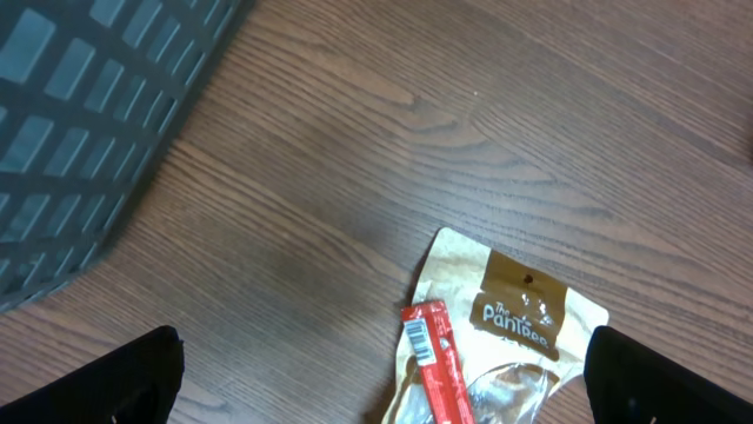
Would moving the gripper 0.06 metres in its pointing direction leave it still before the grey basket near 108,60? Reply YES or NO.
YES
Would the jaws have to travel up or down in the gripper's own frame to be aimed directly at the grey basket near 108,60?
up
